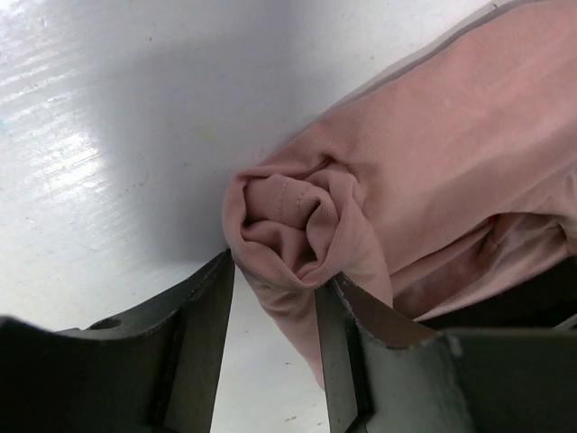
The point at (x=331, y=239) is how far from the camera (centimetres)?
The z-distance from the camera to the point at (x=331, y=239) is 13.3 centimetres.
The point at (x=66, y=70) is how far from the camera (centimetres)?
The z-distance from the camera to the point at (x=66, y=70) is 9.3 centimetres.
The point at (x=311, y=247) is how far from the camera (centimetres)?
The z-distance from the camera to the point at (x=311, y=247) is 13.9 centimetres.
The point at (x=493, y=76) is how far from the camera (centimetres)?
The z-distance from the camera to the point at (x=493, y=76) is 13.5 centimetres.
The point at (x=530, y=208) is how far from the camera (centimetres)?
The z-distance from the camera to the point at (x=530, y=208) is 18.3 centimetres.
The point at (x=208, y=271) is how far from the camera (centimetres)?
The z-distance from the camera to the point at (x=208, y=271) is 11.6 centimetres.
